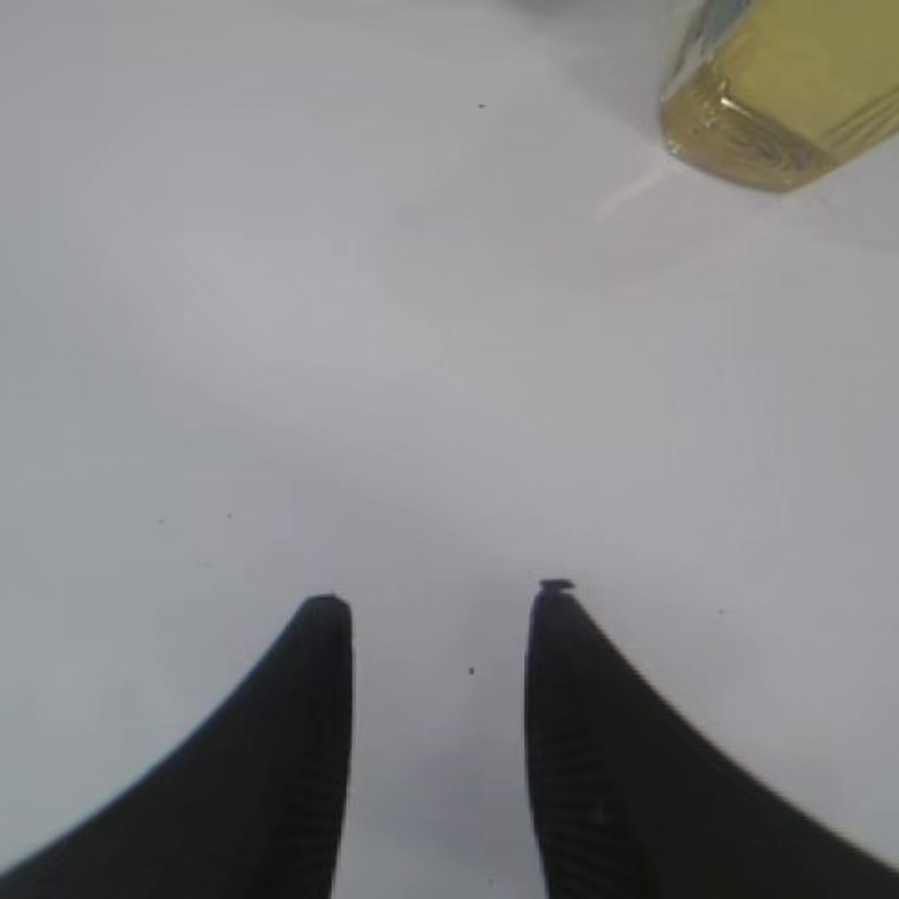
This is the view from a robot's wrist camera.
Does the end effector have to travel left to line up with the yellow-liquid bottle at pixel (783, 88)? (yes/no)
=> no
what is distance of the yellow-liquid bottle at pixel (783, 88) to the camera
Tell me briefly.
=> Close to 25.6 cm.
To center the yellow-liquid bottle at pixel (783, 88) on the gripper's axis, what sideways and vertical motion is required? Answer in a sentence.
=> Move the gripper 9.6 cm to the right and 6.6 cm up.
